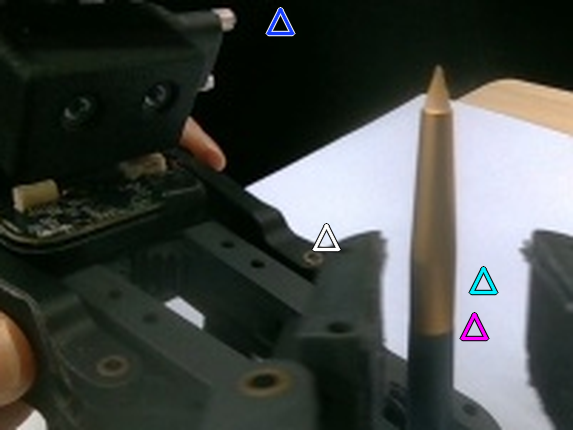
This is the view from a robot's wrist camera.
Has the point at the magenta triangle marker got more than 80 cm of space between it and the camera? nope
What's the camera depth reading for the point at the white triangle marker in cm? Seen from the camera, the point at the white triangle marker lies at a depth of 45.5 cm.
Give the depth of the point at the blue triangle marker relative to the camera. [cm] Relative to the camera, the point at the blue triangle marker sits at a depth of 100.5 cm.
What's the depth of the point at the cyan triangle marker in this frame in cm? The point at the cyan triangle marker appears at a camera distance of 35.5 cm.
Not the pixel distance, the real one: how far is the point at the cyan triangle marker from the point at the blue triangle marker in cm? The point at the blue triangle marker lies at a distance from the point at the cyan triangle marker of about 74.4 cm.
